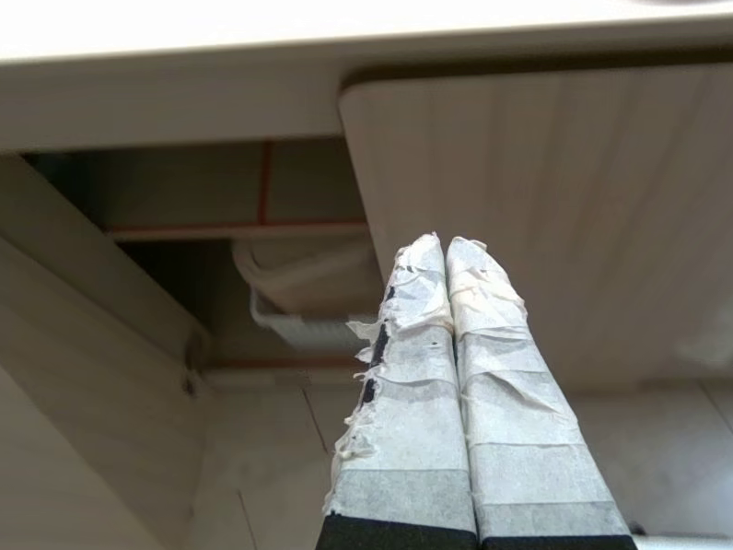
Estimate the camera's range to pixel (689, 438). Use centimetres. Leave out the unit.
107.8
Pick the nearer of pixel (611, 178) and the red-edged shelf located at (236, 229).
pixel (611, 178)
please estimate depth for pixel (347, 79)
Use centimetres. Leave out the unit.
40.0
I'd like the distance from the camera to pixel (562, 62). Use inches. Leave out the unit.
14.9
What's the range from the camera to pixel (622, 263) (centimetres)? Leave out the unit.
63.1
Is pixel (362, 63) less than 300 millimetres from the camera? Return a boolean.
false
